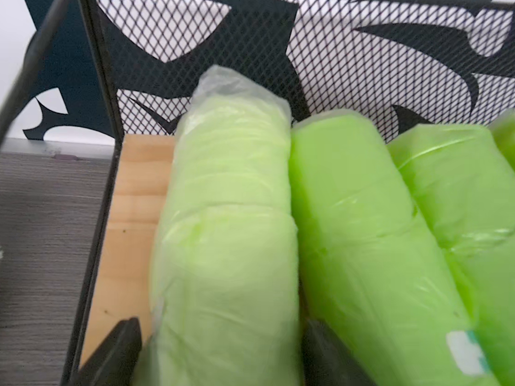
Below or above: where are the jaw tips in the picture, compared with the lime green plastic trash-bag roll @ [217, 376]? In the picture, the jaw tips are above the lime green plastic trash-bag roll @ [217, 376].
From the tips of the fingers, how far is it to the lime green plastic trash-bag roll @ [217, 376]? The lime green plastic trash-bag roll @ [217, 376] is 0.021 metres away.
